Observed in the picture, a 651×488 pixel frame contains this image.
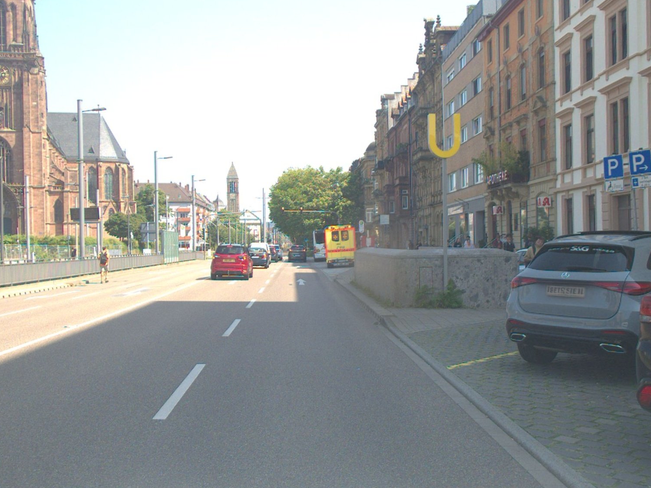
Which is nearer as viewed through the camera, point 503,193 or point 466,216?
point 503,193

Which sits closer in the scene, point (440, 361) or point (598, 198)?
point (440, 361)

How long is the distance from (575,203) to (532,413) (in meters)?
30.0

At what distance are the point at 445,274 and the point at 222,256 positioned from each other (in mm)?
16499

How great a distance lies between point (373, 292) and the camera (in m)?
21.5

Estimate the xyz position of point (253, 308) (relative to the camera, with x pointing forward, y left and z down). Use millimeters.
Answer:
(17716, 1828, 1558)

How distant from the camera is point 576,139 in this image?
112ft

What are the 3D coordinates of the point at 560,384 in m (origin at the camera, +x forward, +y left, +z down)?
(7.90, -2.62, 1.49)

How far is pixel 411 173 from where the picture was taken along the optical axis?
79.8 meters

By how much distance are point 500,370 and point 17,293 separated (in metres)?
21.5

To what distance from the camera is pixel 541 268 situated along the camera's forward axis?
8556 mm

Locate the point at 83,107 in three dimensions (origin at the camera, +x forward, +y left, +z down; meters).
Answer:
(36.31, 12.66, -6.79)

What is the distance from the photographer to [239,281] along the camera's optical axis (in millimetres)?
30359

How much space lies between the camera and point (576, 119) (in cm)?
3410

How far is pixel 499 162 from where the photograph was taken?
4119cm

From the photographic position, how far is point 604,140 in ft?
101

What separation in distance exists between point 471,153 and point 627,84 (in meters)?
25.1

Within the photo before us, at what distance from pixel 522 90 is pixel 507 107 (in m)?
2.82

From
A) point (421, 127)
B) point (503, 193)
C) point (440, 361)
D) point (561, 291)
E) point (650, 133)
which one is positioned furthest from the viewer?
point (421, 127)

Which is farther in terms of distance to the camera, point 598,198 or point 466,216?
point 466,216

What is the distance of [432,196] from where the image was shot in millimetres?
67698

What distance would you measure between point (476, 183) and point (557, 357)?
45216 millimetres

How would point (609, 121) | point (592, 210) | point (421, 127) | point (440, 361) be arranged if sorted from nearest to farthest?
point (440, 361)
point (609, 121)
point (592, 210)
point (421, 127)
